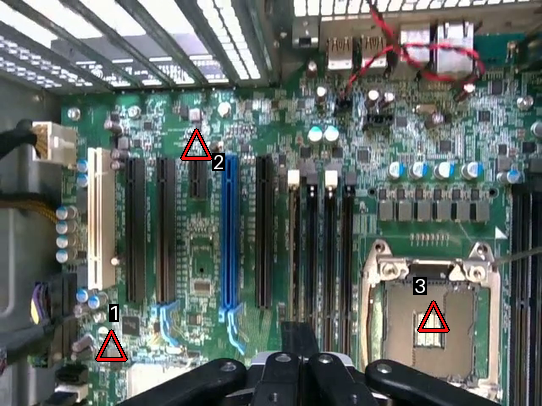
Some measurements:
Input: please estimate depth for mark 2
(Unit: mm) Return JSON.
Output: {"answer_mm": 208}
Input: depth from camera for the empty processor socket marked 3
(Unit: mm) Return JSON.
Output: {"answer_mm": 191}
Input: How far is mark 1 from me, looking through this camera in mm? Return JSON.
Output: {"answer_mm": 217}
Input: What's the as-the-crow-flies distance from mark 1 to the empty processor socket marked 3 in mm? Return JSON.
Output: {"answer_mm": 202}
